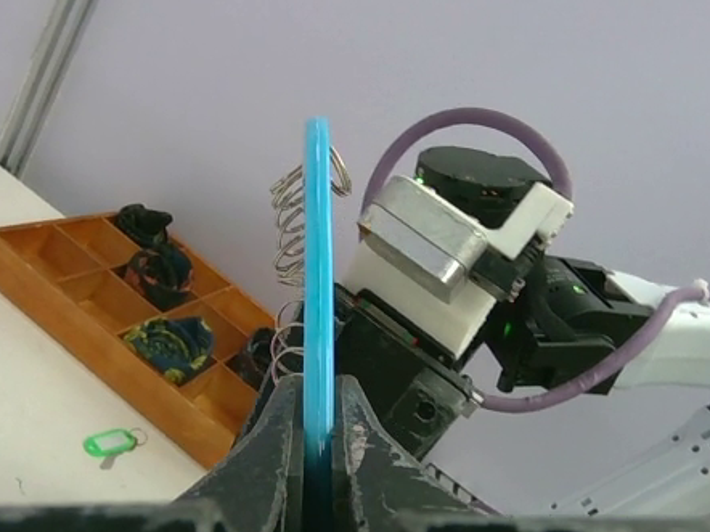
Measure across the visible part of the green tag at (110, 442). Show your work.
Real size ≈ 4.7 cm
Endpoints: (84, 449), (134, 437)
Apparent size = sqrt((134 - 84)^2 + (449 - 437)^2) = 51 px
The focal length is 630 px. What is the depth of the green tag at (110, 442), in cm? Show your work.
Distance from the camera = focal length * real size / apparent size = 630 * 4.7 / 51 = 58.1 cm
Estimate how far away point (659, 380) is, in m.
0.381
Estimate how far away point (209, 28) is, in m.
0.778
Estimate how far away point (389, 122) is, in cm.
75.2
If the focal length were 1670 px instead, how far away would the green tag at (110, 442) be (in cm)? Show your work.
Distance from the camera = focal length * real size / apparent size = 1670 * 4.7 / 51 = 153.9 cm
